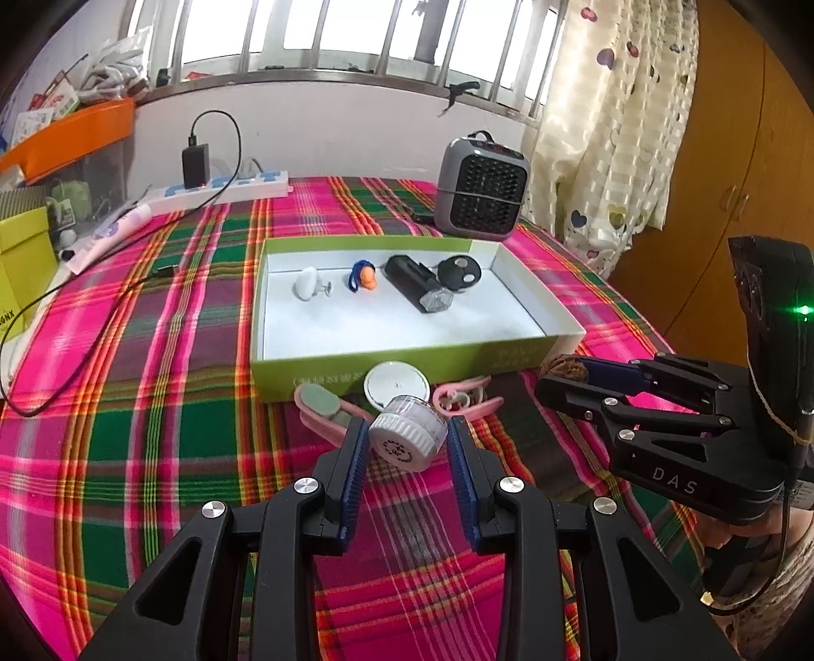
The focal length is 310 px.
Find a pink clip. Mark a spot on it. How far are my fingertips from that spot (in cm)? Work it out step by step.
Where the fingertips would meet: at (406, 427), depth ≈ 13.1 cm
Pink clip: at (462, 398), depth ≈ 19.0 cm
Ahead = object depth - fingertip depth = 19.0 - 13.1 = 5.9 cm
Right of the fingertips ≈ 3.4 cm
Down from the fingertips ≈ -0.2 cm
Straight-line distance = √(ahead² + right² + down²) = √(5.9² + 3.4² + (-0.2)²) = 6.8 cm
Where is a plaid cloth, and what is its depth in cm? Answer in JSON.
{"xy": [162, 427], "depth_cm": 14.0}
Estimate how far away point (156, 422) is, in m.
0.141
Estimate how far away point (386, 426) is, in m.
0.109
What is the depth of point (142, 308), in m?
0.200
